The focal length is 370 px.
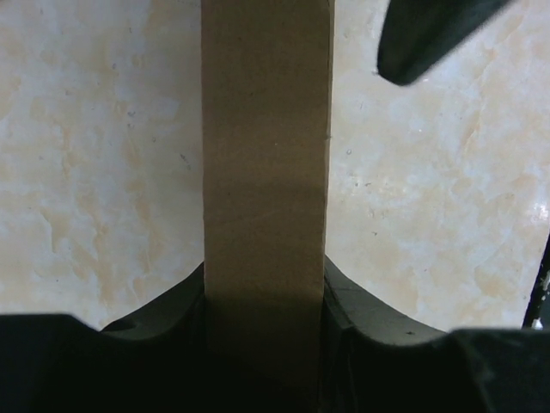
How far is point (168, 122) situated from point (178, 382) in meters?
0.174

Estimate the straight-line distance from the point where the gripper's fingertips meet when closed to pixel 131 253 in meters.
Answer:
0.119

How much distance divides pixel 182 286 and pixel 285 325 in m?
0.031

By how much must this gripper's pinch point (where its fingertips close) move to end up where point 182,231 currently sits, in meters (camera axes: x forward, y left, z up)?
(0.079, 0.054, 0.004)

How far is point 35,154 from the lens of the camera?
21.9cm

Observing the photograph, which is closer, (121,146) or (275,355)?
(275,355)

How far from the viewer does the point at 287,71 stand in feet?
0.244

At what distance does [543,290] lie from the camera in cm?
23.8

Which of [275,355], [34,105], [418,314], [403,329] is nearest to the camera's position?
[403,329]

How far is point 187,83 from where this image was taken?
0.214 meters

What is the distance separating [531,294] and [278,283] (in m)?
0.225

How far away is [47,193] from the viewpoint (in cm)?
22.3

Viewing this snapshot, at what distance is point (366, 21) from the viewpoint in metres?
0.210

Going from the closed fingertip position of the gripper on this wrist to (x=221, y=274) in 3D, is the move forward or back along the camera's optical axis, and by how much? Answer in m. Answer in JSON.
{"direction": "back", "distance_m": 0.060}

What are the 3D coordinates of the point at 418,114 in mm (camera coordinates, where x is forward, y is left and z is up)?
(219, -84, 54)

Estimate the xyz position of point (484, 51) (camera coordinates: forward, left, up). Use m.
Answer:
(0.214, -0.120, 0.089)

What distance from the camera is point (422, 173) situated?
8.86 inches

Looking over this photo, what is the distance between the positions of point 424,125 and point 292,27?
17.1 centimetres

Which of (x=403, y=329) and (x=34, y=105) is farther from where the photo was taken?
(x=34, y=105)

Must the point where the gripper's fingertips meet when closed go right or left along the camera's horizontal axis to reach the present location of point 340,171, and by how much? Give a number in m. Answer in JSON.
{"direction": "right", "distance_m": 0.042}

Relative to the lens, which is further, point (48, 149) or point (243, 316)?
point (48, 149)

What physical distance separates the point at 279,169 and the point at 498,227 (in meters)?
0.205

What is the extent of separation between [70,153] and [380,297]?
0.692 feet

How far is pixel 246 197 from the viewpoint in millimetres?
83

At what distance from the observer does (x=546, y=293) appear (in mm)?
238

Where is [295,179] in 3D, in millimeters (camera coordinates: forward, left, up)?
(81, -4, 6)

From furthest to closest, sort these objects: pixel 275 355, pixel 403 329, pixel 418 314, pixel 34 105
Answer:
1. pixel 418 314
2. pixel 34 105
3. pixel 275 355
4. pixel 403 329
